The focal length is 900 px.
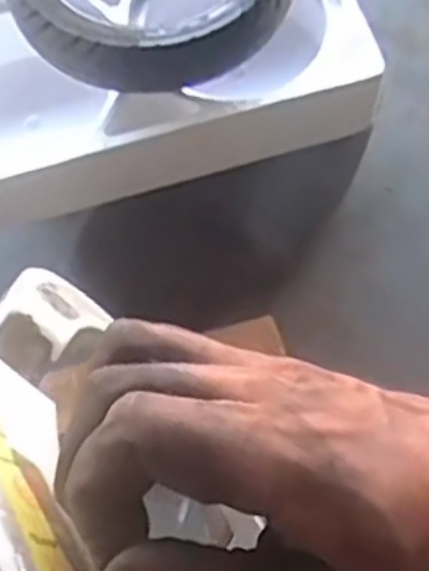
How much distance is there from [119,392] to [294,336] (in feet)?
4.448

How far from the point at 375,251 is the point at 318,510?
4.692 feet

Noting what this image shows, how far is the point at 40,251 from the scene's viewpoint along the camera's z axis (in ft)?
4.624

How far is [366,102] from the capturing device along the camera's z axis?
133.8 centimetres

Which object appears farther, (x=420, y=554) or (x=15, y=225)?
(x=15, y=225)

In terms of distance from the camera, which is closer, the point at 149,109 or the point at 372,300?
the point at 149,109

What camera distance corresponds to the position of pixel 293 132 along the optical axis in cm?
137.1

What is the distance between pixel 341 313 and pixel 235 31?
1.759 ft

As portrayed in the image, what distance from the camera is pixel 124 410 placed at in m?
0.214

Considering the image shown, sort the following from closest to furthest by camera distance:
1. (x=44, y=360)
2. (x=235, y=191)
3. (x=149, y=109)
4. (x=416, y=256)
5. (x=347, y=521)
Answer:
(x=347, y=521), (x=44, y=360), (x=149, y=109), (x=235, y=191), (x=416, y=256)

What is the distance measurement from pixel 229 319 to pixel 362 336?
0.235 meters

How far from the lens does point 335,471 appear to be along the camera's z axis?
0.679ft

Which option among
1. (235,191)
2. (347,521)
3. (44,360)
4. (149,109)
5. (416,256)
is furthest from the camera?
(416,256)

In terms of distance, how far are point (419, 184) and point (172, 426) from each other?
4.975 ft

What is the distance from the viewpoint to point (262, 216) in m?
1.510

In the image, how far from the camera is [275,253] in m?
1.562

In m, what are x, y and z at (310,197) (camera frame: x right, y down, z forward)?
(0.166, -0.150, 1.560)

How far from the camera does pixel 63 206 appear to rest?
1.380 meters

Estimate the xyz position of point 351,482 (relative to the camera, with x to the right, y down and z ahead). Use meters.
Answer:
(0.032, 0.046, 0.207)

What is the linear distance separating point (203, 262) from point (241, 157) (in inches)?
7.91

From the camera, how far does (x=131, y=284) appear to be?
1.504 metres

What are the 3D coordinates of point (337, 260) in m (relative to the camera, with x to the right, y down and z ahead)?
(0.217, -0.043, 1.593)

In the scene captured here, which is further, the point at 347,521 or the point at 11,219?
the point at 11,219
